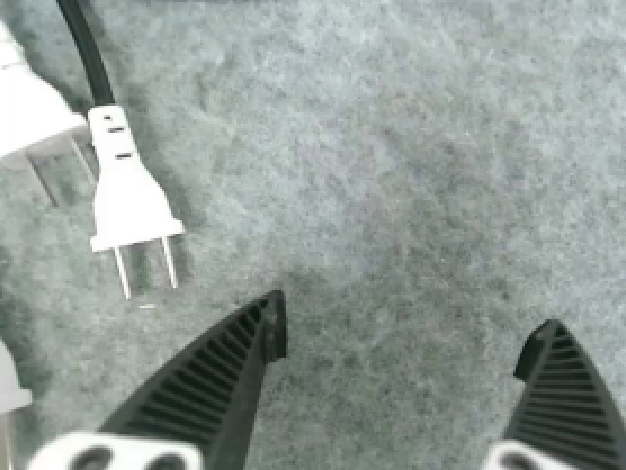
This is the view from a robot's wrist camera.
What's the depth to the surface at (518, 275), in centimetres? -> roughly 16.0 centimeters
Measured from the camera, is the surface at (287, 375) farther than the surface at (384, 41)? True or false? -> false
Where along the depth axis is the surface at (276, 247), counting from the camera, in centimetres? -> roughly 14.3 centimeters
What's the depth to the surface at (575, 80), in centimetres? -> roughly 17.9 centimeters
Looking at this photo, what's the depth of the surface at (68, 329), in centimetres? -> roughly 12.7 centimeters
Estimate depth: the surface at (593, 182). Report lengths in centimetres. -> roughly 17.3 centimeters
